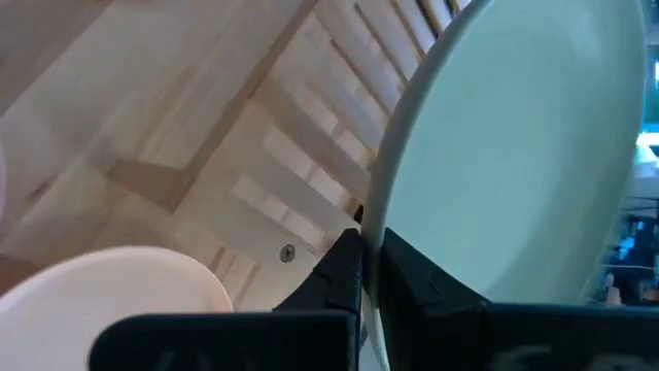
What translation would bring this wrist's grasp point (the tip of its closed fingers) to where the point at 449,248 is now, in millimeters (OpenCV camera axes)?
(36, 7, 28)

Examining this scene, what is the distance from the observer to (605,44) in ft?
0.475

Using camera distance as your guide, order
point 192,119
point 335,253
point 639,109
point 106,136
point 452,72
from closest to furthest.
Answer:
point 335,253 → point 452,72 → point 639,109 → point 106,136 → point 192,119

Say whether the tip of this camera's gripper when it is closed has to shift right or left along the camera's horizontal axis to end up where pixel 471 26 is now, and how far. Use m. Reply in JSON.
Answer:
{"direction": "right", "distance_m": 0.030}

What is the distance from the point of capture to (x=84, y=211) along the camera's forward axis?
0.242 meters

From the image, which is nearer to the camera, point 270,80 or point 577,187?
point 270,80

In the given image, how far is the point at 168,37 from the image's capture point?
0.268 meters

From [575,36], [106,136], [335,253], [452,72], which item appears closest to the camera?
[335,253]

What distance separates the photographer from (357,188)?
189 mm

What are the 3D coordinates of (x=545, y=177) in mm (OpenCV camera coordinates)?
(108, -4, 170)

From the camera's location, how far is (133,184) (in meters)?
0.261

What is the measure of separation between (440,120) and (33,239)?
0.892 ft

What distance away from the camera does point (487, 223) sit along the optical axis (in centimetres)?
15.1

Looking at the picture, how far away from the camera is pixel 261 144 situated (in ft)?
0.478

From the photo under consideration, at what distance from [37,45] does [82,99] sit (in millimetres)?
38

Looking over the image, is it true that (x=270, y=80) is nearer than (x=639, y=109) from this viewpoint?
Yes

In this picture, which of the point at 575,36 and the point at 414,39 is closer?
the point at 575,36

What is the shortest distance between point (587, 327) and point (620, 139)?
7.83 inches

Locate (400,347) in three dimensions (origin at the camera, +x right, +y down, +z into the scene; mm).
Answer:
(14, 36, 73)

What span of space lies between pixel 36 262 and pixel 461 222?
275mm

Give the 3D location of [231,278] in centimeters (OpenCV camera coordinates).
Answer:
(-10.3, 9.1, 32.7)

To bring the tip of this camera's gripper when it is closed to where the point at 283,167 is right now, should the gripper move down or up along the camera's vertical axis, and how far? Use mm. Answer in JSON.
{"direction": "up", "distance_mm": 27}

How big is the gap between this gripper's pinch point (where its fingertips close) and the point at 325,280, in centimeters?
4.2

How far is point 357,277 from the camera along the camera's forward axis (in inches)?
2.81

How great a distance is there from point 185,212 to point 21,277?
0.189 m

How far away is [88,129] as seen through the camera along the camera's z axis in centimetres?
23.8

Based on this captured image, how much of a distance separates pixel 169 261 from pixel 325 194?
7.20 inches
